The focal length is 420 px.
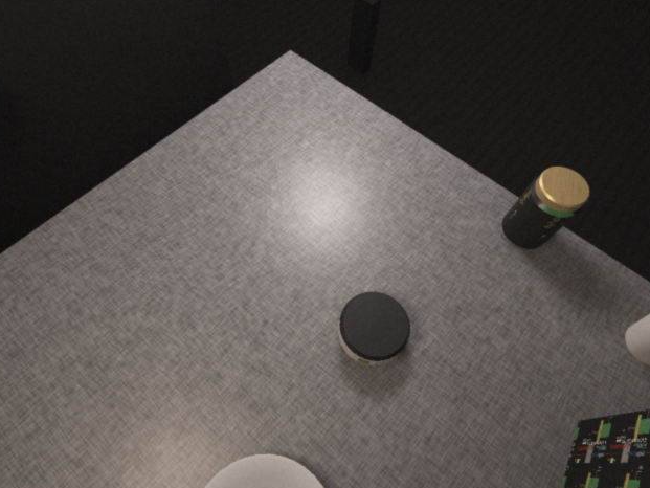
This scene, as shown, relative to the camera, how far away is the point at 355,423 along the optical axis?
480mm

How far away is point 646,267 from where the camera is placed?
165.7 centimetres

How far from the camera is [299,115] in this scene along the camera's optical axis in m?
0.694

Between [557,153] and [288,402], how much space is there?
6.192 feet

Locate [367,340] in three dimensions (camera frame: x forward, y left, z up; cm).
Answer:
(49.0, -5.0, -11.3)

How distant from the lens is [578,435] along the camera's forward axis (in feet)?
1.567

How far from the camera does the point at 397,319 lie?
503mm

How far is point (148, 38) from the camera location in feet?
2.535

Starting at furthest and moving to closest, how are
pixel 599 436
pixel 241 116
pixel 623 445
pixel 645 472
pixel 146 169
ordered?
pixel 241 116 → pixel 146 169 → pixel 599 436 → pixel 623 445 → pixel 645 472

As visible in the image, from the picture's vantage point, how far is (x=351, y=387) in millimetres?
498

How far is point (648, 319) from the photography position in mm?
503

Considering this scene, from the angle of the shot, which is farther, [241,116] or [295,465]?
[241,116]

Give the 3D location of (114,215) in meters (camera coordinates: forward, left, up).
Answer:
(0.593, 0.297, 0.041)

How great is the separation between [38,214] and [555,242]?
3.015 feet

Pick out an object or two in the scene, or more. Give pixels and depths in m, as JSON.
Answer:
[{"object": "can", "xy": [374, 328], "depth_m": 0.497}, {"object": "jar", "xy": [545, 207], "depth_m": 0.514}]

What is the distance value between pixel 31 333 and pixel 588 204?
1.965 metres

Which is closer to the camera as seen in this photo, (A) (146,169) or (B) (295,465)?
(B) (295,465)

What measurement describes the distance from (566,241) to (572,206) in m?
0.126
